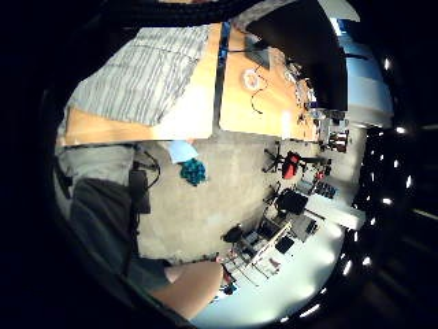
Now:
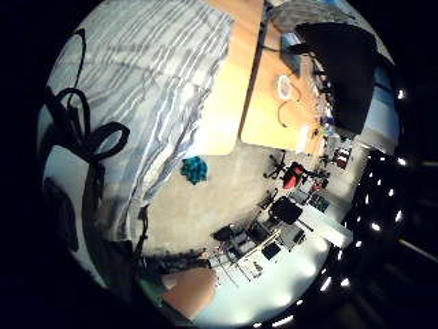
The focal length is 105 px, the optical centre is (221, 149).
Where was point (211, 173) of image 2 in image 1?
[210, 173]
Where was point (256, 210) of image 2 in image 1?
[262, 206]
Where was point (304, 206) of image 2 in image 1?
[311, 195]
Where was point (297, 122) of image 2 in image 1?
[276, 109]
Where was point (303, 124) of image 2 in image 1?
[283, 110]
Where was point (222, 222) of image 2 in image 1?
[230, 223]
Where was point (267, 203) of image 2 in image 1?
[272, 198]
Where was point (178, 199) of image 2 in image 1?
[182, 203]
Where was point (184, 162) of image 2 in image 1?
[182, 165]
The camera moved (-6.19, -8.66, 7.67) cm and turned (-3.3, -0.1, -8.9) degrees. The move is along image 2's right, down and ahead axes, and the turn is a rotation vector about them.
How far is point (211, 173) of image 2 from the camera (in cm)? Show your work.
Match in image 1: (210, 173)
Lens distortion: small
Without the rotation = (210, 173) rotated by (3.3, 0.1, 8.9) degrees = (207, 165)
Parallax in y = 165 - 173 = -8 px, too small to triangulate
Depth ~ 139.3 cm
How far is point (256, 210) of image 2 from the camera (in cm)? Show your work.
Match in image 1: (262, 206)
Lens distortion: too large to triangulate
Depth ~ 234.9 cm
